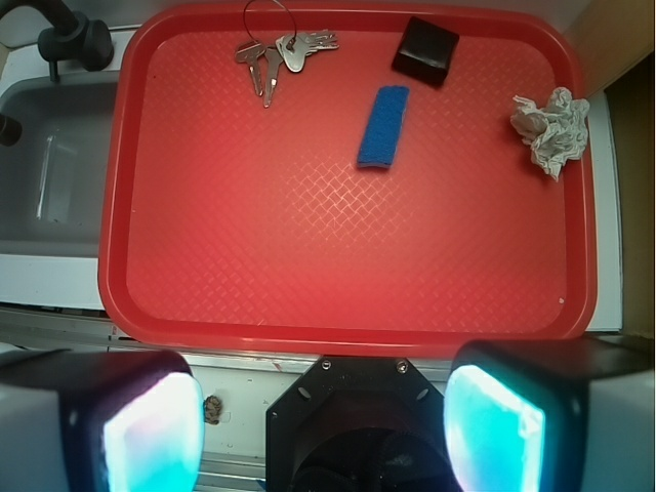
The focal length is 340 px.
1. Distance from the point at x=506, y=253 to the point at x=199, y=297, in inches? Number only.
10.2
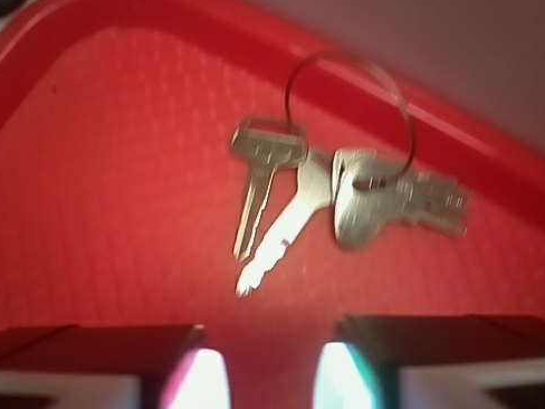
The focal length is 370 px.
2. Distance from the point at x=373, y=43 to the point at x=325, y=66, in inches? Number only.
1.3
